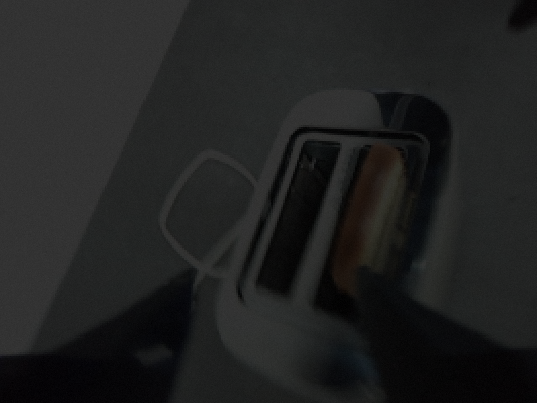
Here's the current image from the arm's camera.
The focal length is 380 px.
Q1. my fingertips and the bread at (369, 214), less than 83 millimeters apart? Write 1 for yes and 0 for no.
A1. 0

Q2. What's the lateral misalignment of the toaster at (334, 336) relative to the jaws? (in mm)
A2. right 13 millimeters

